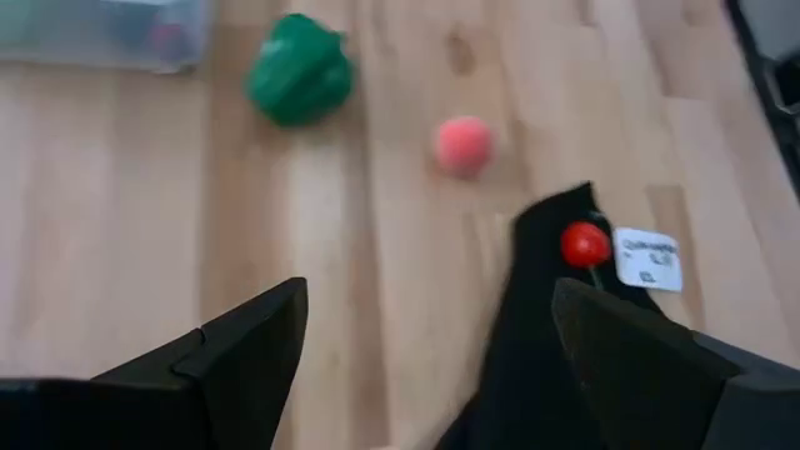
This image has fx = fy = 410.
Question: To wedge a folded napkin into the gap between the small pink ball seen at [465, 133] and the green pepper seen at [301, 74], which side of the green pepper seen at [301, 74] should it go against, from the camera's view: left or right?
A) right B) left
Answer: A

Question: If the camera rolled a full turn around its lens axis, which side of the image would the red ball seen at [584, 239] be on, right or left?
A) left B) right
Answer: B

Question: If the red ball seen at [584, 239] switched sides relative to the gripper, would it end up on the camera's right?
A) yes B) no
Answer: B

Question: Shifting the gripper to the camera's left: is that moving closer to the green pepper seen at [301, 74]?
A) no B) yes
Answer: B

